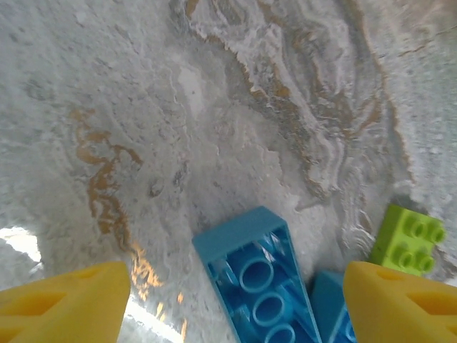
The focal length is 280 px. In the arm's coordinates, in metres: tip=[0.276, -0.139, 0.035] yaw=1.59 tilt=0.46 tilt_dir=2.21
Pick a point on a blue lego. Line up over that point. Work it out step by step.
Blue lego: at (257, 274)
Where the gripper would land: (231, 271)
Error right in the picture ≈ 0.009 m
Error up in the picture ≈ -0.004 m
Picture right, in the arm's axes = (cos(yaw), sin(yaw)) = (cos(1.59), sin(1.59)) = (-0.019, 1.000)
Picture up, in the arm's axes = (-sin(yaw), cos(yaw)) = (-1.000, -0.019)
Move = error right * picture right + error up * picture up = 0.009 * (-0.019, 1.000) + (-0.004) * (-1.000, -0.019) = (0.004, 0.009) m
Target = tip + move = (0.276, -0.139) + (0.004, 0.009) = (0.280, -0.130) m
Length of the move = sqrt(0.004^2 + 0.009^2) = 0.010 m
Lined up to begin with (within 0.02 m)? 0.010 < 0.02, so yes
